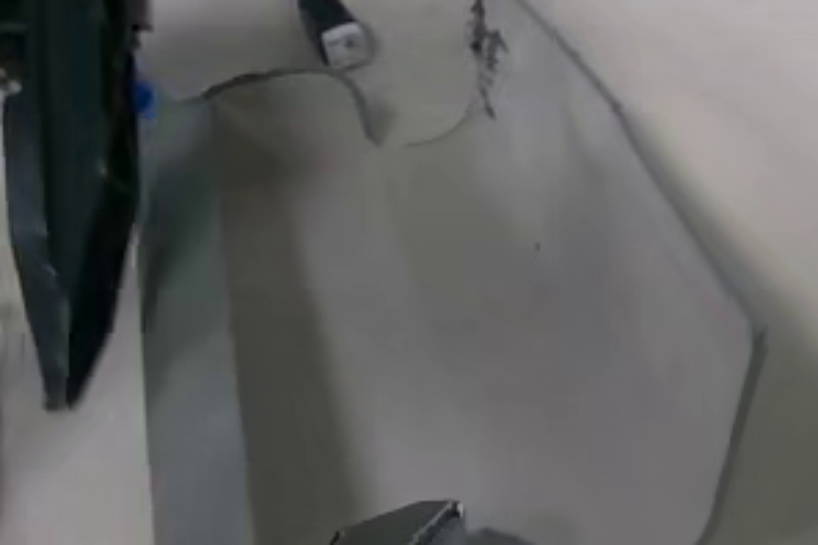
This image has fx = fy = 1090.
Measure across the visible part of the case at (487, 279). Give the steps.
Real size ~ 9.6 cm
Opposite edges: (144, 356), (695, 234)
Apparent size = sqrt((695 - 144)**2 + (356 - 234)**2) = 564 px
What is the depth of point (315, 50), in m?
0.315
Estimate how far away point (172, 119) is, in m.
0.238
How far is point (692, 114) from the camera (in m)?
0.278
